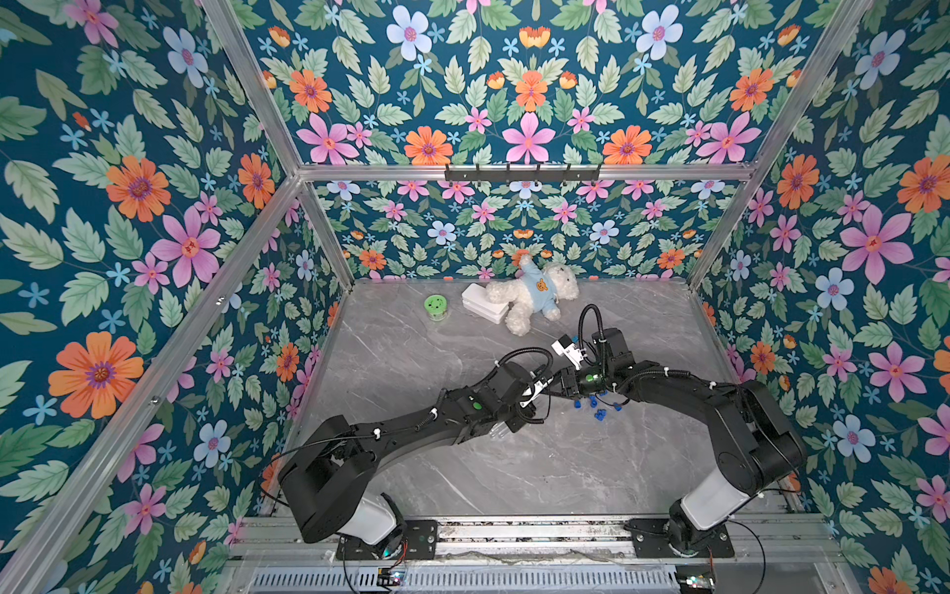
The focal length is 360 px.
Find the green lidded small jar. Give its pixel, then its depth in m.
(436, 307), 1.102 m
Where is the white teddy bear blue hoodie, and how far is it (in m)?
(540, 289), 1.095 m
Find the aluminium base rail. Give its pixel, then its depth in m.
(258, 538), 0.771 m
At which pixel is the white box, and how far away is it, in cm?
(475, 299), 111.8 cm
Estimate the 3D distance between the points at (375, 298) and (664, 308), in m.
0.937
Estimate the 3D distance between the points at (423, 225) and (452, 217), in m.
0.093
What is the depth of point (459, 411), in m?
0.594
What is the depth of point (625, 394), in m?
0.704
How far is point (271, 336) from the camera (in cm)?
89.0
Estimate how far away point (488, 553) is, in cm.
74.2
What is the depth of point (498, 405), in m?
0.643
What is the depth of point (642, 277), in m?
1.266
